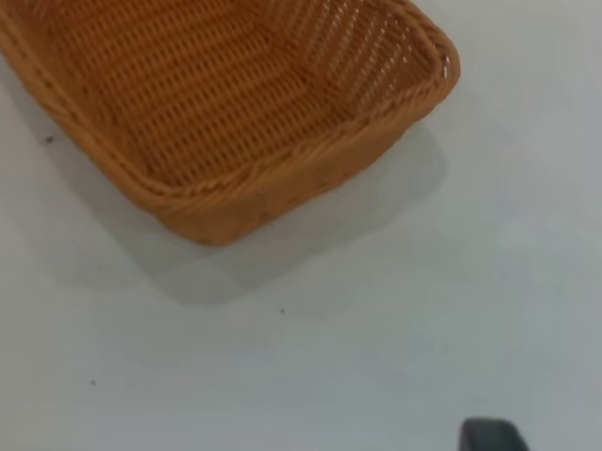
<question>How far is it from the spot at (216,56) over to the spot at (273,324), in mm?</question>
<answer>About 199 mm, straight-line.</answer>
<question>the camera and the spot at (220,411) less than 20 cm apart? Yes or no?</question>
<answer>no</answer>
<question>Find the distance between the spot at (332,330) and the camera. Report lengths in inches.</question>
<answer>It's 18.5 in away.</answer>
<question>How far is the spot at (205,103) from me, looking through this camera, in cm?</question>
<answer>Maybe 54.7 cm.</answer>
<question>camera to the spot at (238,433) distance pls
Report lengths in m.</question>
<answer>It's about 0.435 m away.</answer>
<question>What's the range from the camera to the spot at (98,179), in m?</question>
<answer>Depth: 0.522 m.</answer>
